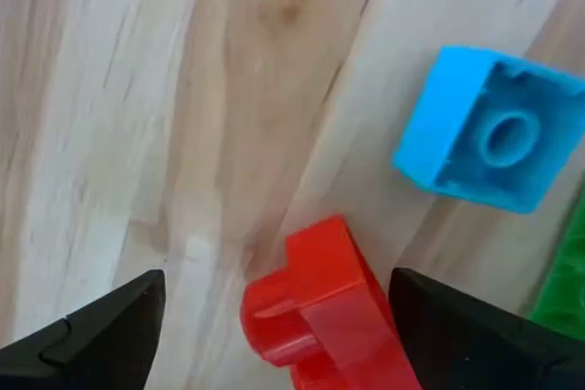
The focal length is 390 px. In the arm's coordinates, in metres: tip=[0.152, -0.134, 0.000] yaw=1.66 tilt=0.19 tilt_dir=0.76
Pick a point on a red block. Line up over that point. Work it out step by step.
Red block: pixel (315, 308)
Going straight down, the gripper lands at: (281, 283)
Gap right in the image ≈ 0.005 m
Gap up in the image ≈ 0.006 m (measured parallel to the ground, though from here the point appears below the landing spot)
Image right, in the arm's axes = (cos(yaw), sin(yaw)) = (cos(1.66), sin(1.66)) = (-0.089, 0.996)
Image up, in the arm's axes = (-sin(yaw), cos(yaw)) = (-0.996, -0.089)
Move = gap right × image right + gap up × image up = 0.005 × (-0.089, 0.996) + 0.006 × (-0.996, -0.089) = (-0.006, 0.004) m
Target = tip + move = (0.152, -0.134) + (-0.006, 0.004) = (0.146, -0.130) m
Length of the move = √((-0.006)² + 0.004²) = 0.007 m
Lined up already (within 0.02 m)? 0.007 < 0.02, so yes
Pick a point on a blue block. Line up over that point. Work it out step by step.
Blue block: pixel (507, 112)
Going straight down, the gripper lands at: (281, 283)
Gap right in the image ≈ 0.048 m
Gap up in the image ≈ 0.049 m
Image right, in the arm's axes = (cos(yaw), sin(yaw)) = (cos(1.66), sin(1.66)) = (-0.089, 0.996)
Image up, in the arm's axes = (-sin(yaw), cos(yaw)) = (-0.996, -0.089)
Move = gap right × image right + gap up × image up = 0.048 × (-0.089, 0.996) + 0.049 × (-0.996, -0.089) = (-0.053, 0.043) m
Target = tip + move = (0.152, -0.134) + (-0.053, 0.043) = (0.099, -0.091) m
Length of the move = √((-0.053)² + 0.043²) = 0.068 m
Lined up already (within 0.02 m)? 0.068 ≥ 0.02, so no
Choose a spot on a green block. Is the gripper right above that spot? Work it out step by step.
Green block: pixel (578, 308)
Going straight down, the gripper lands at: (281, 283)
Gap right in the image ≈ 0.102 m
Gap up in the image ≈ -0.020 m
Image right, in the arm's axes = (cos(yaw), sin(yaw)) = (cos(1.66), sin(1.66)) = (-0.089, 0.996)
Image up, in the arm's axes = (-sin(yaw), cos(yaw)) = (-0.996, -0.089)
Move = gap right × image right + gap up × image up = 0.102 × (-0.089, 0.996) + (-0.020) × (-0.996, -0.089) = (0.011, 0.103) m
Target = tip + move = (0.152, -0.134) + (0.011, 0.103) = (0.163, -0.031) m
Length of the move = √(0.011² + 0.103²) = 0.104 m
Lined up (within 0.02 m)? 0.104 ≥ 0.02, so no
